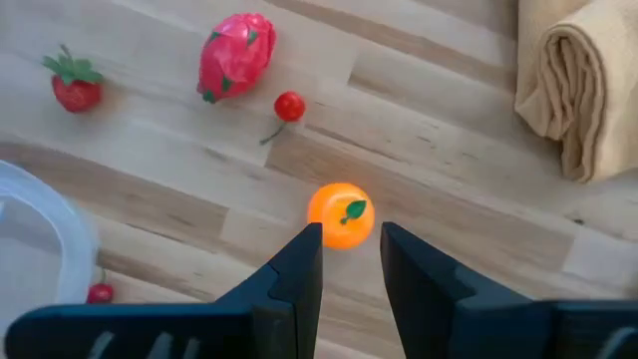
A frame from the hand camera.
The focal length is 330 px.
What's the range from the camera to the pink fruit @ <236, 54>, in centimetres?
23.6 centimetres
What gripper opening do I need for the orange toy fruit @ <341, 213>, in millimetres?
52 millimetres
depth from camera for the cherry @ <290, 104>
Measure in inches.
10.3 inches
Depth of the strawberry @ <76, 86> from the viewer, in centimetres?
25.9 centimetres
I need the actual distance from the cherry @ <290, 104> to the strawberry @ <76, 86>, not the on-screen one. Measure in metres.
0.174 metres
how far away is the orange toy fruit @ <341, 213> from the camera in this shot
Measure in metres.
0.243 metres
